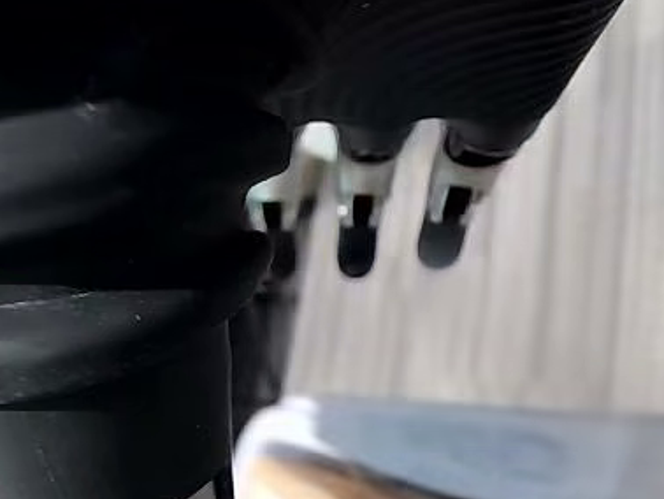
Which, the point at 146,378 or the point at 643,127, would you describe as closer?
the point at 146,378

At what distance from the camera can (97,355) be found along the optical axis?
63mm

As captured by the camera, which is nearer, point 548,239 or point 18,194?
point 18,194

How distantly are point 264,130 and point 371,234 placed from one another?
0.111 m

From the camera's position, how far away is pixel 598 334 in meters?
0.712

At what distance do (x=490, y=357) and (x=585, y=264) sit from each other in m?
0.189

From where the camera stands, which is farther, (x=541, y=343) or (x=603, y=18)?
(x=541, y=343)

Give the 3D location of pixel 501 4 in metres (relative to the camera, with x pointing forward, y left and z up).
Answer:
(0.090, -0.025, 0.036)

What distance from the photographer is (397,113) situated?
10.8cm

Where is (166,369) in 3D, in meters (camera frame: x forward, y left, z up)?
(0.072, 0.024, -0.017)

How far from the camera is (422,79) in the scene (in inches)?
3.96

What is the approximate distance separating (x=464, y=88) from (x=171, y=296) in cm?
6.8

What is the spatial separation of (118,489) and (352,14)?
80 millimetres

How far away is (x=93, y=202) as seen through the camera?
2.24 inches

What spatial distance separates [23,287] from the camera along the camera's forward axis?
6.0cm

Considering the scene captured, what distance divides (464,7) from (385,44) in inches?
0.49

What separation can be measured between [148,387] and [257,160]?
0.035 metres

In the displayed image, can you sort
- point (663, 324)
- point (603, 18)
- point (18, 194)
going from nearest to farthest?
1. point (18, 194)
2. point (603, 18)
3. point (663, 324)

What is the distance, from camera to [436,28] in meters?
0.092

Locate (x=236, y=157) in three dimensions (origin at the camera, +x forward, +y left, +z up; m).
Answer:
(0.068, 0.012, 0.011)

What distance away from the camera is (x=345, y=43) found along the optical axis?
0.089 m

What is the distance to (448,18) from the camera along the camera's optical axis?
91mm

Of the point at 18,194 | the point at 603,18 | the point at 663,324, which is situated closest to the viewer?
the point at 18,194
